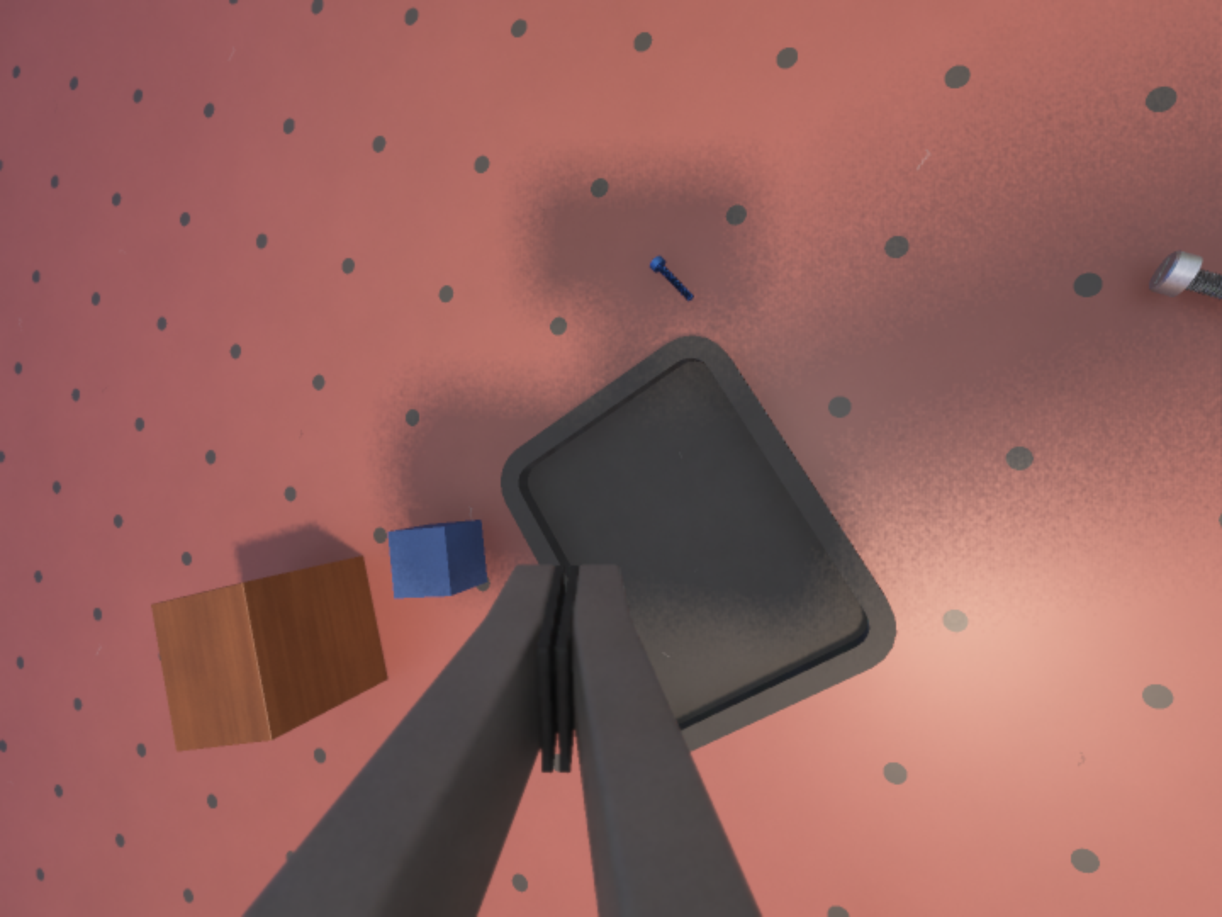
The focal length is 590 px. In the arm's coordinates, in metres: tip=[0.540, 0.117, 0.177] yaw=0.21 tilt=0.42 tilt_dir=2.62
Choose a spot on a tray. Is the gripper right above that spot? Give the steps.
Tray: pixel (703, 539)
Going straight down, the gripper lands at: (676, 546)
Gap right in the picture ≈ 0.010 m
Gap up in the picture ≈ 0.003 m
Picture right, in the arm's axes = (cos(yaw), sin(yaw)) = (cos(0.21), sin(0.21)) = (0.978, 0.208)
Picture up, in the arm's axes = (-sin(yaw), cos(yaw)) = (-0.208, 0.978)
Move = gap right × picture right + gap up × picture up = 0.010 × (0.978, 0.208) + 0.003 × (-0.208, 0.978) = (0.009, 0.005) m
Target = tip + move = (0.540, 0.117) + (0.009, 0.005) = (0.549, 0.122) m
Length of the move = √(0.009² + 0.005²) = 0.010 m
Lined up (within 0.02 m)? 0.010 < 0.02, so yes
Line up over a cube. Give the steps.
Cube: pixel (437, 559)
Going straight down, the gripper lands at: (676, 546)
Gap right in the picture ≈ -0.085 m
Gap up in the picture ≈ -0.005 m
Picture right, in the arm's axes = (cos(yaw), sin(yaw)) = (cos(0.21), sin(0.21)) = (0.978, 0.208)
Picture up, in the arm's axes = (-sin(yaw), cos(yaw)) = (-0.208, 0.978)
Move = gap right × picture right + gap up × picture up = -0.085 × (0.978, 0.208) + (-0.005) × (-0.208, 0.978) = (-0.082, -0.023) m
Target = tip + move = (0.540, 0.117) + (-0.082, -0.023) = (0.458, 0.094) m
Length of the move = √((-0.082)² + (-0.023)²) = 0.085 m
Lined up to begin with (within 0.02 m)? 0.085 ≥ 0.02, so no
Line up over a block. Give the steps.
Block: pixel (267, 652)
Going straight down, the gripper lands at: (676, 546)
Gap right in the picture ≈ -0.136 m
Gap up in the picture ≈ -0.037 m
Picture right, in the arm's axes = (cos(yaw), sin(yaw)) = (cos(0.21), sin(0.21)) = (0.978, 0.208)
Picture up, in the arm's axes = (-sin(yaw), cos(yaw)) = (-0.208, 0.978)
Move = gap right × picture right + gap up × picture up = -0.136 × (0.978, 0.208) + (-0.037) × (-0.208, 0.978) = (-0.125, -0.064) m
Target = tip + move = (0.540, 0.117) + (-0.125, -0.064) = (0.415, 0.053) m
Length of the move = √((-0.125)² + (-0.064)²) = 0.140 m
Lined up to begin with (within 0.02 m)? 0.140 ≥ 0.02, so no
